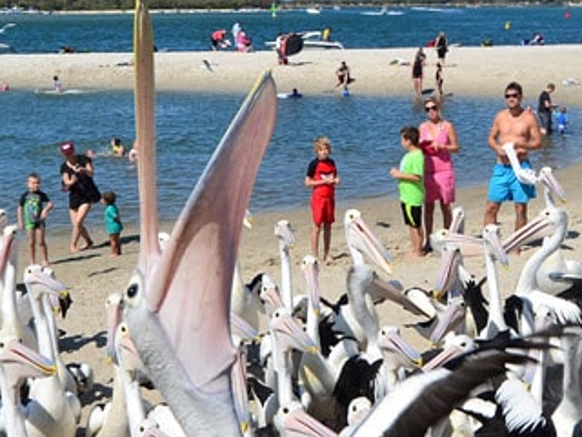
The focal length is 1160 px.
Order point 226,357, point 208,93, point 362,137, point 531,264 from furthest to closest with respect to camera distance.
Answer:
1. point 208,93
2. point 362,137
3. point 531,264
4. point 226,357

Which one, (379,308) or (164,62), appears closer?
(379,308)

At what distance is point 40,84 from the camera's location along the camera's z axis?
38.4 metres

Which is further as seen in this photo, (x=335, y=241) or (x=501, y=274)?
(x=335, y=241)

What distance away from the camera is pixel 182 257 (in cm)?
200

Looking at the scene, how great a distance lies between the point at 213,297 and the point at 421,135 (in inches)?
375

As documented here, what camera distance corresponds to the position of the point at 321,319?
24.7 ft

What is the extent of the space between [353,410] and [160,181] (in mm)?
13720

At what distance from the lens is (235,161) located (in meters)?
1.86

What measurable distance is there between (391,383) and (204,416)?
11.7 ft

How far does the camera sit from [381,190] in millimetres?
17198

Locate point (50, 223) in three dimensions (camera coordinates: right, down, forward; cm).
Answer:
(-315, 6, 1524)

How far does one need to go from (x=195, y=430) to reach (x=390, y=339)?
11.2ft

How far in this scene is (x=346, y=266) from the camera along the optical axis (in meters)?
11.1

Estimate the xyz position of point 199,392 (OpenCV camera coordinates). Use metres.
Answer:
(-0.18, 0.34, 2.28)

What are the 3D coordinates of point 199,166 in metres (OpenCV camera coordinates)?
(-1.54, -0.87, 19.51)

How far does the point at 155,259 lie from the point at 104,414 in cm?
417

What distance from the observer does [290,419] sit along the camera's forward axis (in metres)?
4.60

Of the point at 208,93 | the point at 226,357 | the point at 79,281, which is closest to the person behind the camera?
the point at 226,357

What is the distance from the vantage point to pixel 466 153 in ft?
68.0

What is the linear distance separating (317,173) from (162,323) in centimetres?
926

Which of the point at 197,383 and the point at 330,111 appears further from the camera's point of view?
the point at 330,111

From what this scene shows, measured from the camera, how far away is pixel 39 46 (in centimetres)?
6453
